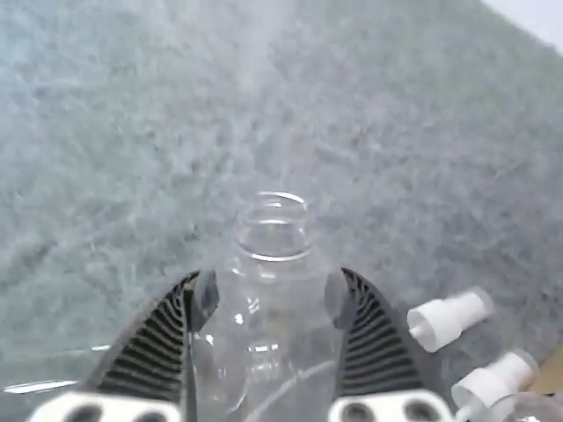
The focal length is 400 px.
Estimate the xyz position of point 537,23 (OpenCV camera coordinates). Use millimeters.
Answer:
(234, -177, 372)

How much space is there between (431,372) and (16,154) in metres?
0.264

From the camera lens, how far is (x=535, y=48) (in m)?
0.368

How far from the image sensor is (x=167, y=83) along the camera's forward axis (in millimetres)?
286

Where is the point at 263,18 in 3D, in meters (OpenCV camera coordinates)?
(-0.021, -0.162, 0.334)

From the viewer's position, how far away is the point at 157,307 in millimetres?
107

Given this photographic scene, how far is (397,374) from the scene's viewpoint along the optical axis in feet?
0.282

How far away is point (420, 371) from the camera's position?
0.283ft

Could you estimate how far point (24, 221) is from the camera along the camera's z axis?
0.735 ft

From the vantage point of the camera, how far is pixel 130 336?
0.096 meters

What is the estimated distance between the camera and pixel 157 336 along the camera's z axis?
0.323 feet

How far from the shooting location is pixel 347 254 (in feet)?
0.778

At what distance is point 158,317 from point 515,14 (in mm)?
433

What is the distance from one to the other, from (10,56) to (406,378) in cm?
33.4

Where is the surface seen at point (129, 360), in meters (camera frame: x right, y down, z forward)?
(-0.036, 0.034, 0.090)
